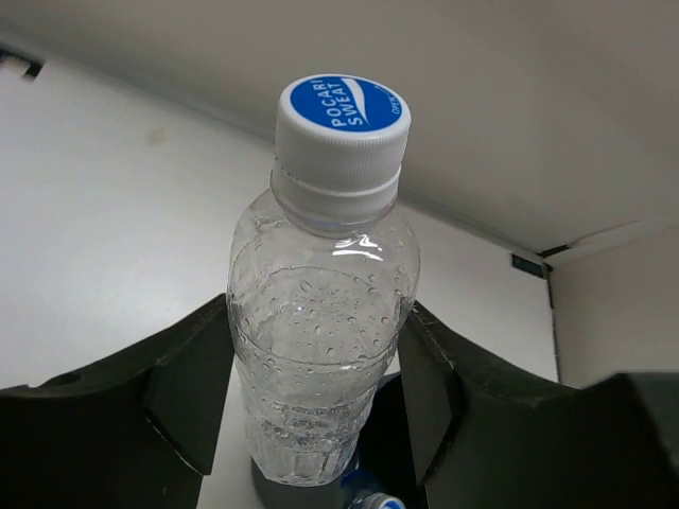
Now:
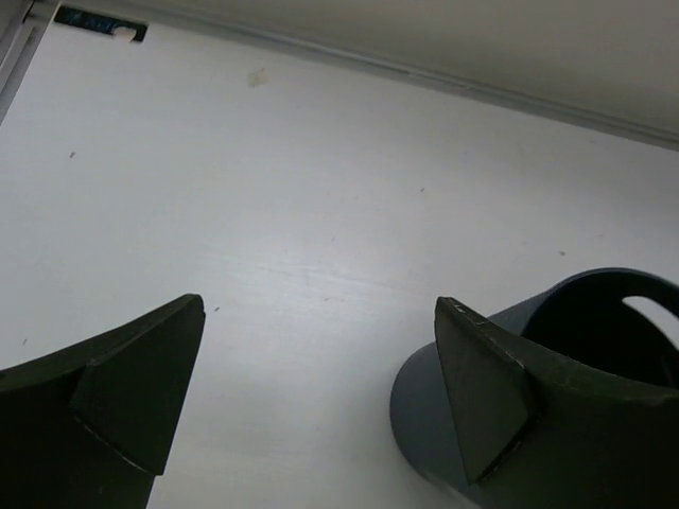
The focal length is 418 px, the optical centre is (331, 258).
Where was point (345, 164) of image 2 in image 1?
[232, 231]
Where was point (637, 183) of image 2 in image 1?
[461, 267]
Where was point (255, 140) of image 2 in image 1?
[148, 198]
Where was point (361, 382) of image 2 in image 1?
[228, 434]
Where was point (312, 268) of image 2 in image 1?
hidden
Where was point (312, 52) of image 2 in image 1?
[212, 120]
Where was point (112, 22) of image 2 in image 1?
[5, 52]
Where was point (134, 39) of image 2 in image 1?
[26, 74]
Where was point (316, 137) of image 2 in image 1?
[208, 202]
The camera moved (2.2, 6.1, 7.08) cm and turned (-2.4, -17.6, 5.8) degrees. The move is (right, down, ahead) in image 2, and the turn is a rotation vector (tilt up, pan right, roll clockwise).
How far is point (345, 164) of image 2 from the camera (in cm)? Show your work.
Same point in image 1: (232, 231)
Lens distortion: small
With the camera's turn undone = (232, 231) rotated by (2.4, 17.6, -5.8) degrees = (359, 218)
Parallax in y = 218 - 164 = 54 px
Pixels from centre = 218 - 258 = -40 px
Depth = (focal length * move down - pixels from centre * move ahead) / parallax = (418 * 6.1 - (-40) * 7.08) / 54 = (2549.8 - (-283.2)) / 54 = 2833 / 54 = 52.5 cm
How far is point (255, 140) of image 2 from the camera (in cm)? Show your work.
Same point in image 1: (148, 198)
Lens distortion: small
With the camera's turn undone = (148, 198) rotated by (2.4, 17.6, -5.8) degrees = (281, 197)
Parallax in y = 197 - 140 = 57 px
Pixels from centre = 197 - 258 = -61 px
Depth = (focal length * move down - pixels from centre * move ahead) / parallax = (418 * 6.1 - (-61) * 7.08) / 57 = (2549.8 - (-431.88)) / 57 = 2981.68 / 57 = 52.3 cm
